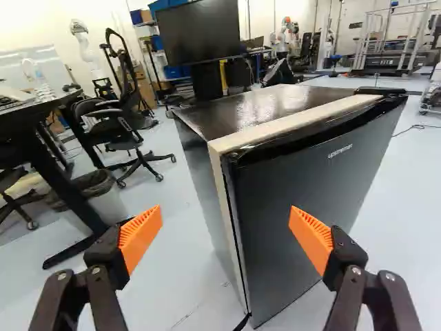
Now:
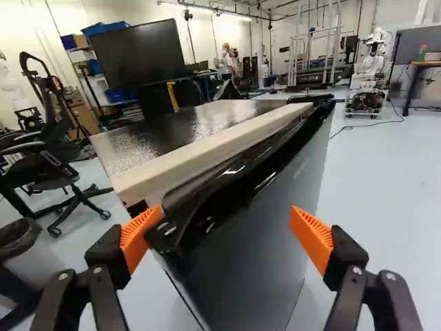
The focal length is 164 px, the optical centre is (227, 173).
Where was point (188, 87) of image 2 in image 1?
[239, 65]
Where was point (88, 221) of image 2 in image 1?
[146, 180]
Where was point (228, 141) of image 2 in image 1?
[295, 125]
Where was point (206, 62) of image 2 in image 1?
[261, 38]
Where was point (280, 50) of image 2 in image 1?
[350, 26]
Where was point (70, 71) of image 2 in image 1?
[136, 46]
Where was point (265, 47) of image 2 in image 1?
[332, 21]
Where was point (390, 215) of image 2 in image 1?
out of view
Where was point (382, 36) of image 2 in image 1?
out of view
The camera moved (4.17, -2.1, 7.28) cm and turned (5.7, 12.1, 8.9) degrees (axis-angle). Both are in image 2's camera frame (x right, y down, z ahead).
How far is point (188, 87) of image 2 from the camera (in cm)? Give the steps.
In image 1: (239, 65)
Lens distortion: small
Corrected for the turn = (239, 65) rotated by (-5.7, -12.1, -8.9) degrees = (190, 88)
Shift in x = 190 - 188 = 2 px, too small to triangulate
Depth by eye ≈ 401.4 cm
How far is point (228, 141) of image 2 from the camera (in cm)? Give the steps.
In image 1: (295, 125)
Lens distortion: small
Corrected for the turn = (295, 125) rotated by (-5.7, -12.1, -8.9) degrees = (250, 138)
Shift in x = 250 - 228 = 22 px
Pixels from centre = 250 - 227 = 23 px
Depth = (focal length * move right - pixels from centre * move ahead) / shift = (164 * 4.17 - 23 * 7.28) / 22 = (683.88 - 167.44) / 22 = 516.44 / 22 = 23.5 cm
